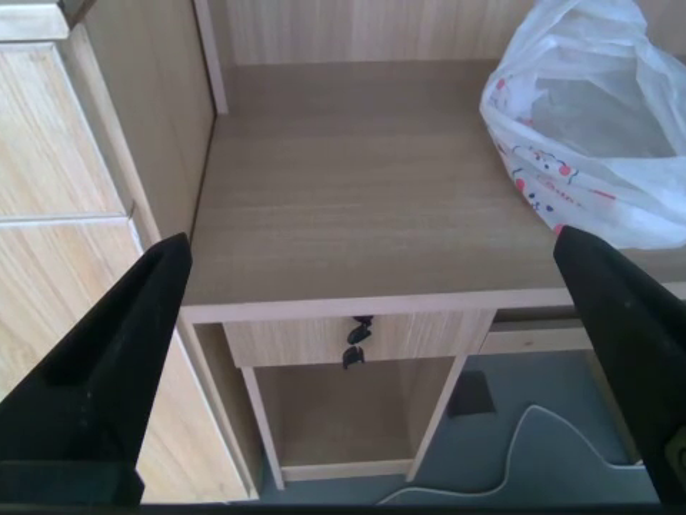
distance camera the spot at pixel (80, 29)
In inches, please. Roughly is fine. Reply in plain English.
The camera is separated from the spot at pixel (80, 29) by 11 in.
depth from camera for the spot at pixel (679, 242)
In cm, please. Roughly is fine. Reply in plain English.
From the lens, the spot at pixel (679, 242) is about 46 cm away.
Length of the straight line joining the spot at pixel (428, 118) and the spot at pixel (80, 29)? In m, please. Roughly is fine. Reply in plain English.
The spot at pixel (428, 118) and the spot at pixel (80, 29) sit about 0.47 m from each other.
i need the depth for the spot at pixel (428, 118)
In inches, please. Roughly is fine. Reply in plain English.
The spot at pixel (428, 118) appears at a camera distance of 26 in.
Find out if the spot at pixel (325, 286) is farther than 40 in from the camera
No.
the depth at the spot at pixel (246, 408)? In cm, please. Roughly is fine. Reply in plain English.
The spot at pixel (246, 408) sits 75 cm from the camera.
